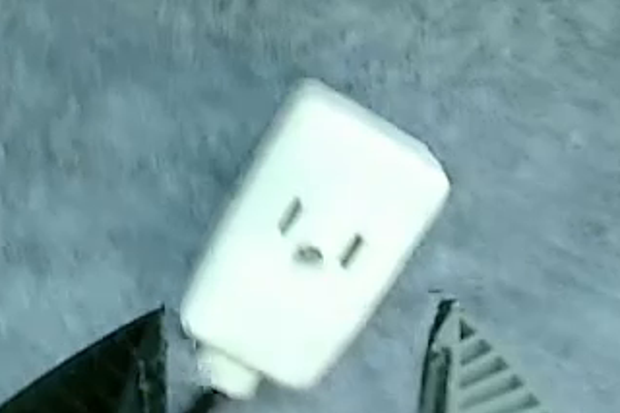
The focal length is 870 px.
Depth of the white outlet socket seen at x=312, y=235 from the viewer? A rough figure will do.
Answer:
Approximately 15 centimeters.
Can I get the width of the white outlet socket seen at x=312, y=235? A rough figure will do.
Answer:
Approximately 3 centimeters.
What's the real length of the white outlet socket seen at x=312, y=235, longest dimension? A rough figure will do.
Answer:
Approximately 6 centimeters.
